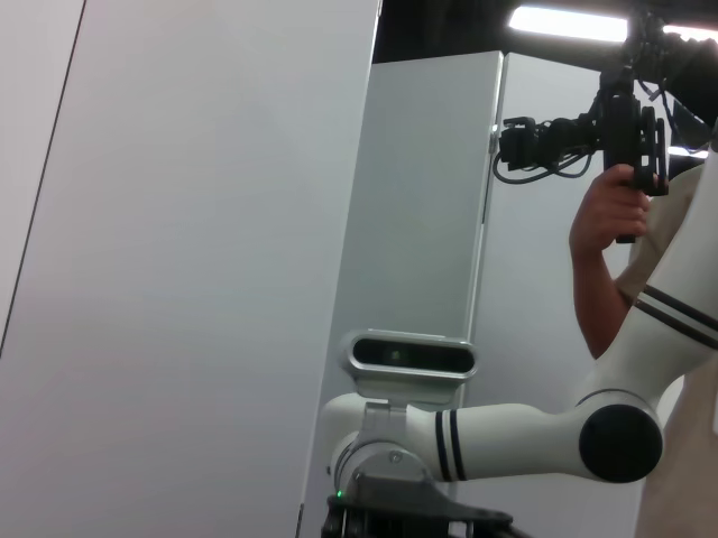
How far are pixel 567,317 and pixel 212,362 from each other?
A) 38.5 cm B) 83.0 cm
Answer:
B
distance from camera to pixel 187,388?
A) 86.5 cm B) 163.0 cm C) 307.3 cm
Answer:
A
How far does pixel 34,413 lie from the point of view of this shot?
A) 82.5 cm B) 214.9 cm C) 346.9 cm D) 133.2 cm
Answer:
A
Please compute the straight-line distance between pixel 39,261 and pixel 187,388.
A) 24.4 cm B) 13.8 cm C) 7.8 cm D) 4.4 cm
Answer:
A
Estimate how far pixel 545,386 lies from pixel 309,28 in the physical scene.
A) 237.8 cm B) 398.8 cm C) 141.8 cm D) 84.6 cm
Answer:
D
